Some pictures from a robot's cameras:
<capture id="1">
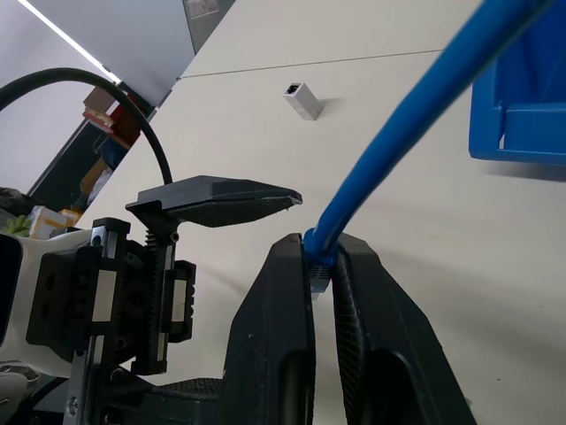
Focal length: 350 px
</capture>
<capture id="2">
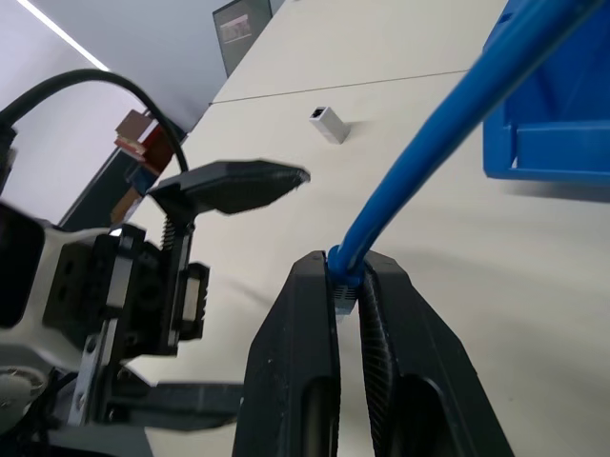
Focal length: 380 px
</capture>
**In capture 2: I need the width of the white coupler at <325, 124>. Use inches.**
Approximately 0.9 inches.

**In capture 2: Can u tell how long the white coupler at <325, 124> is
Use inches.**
I make the white coupler at <325, 124> about 1.5 inches.

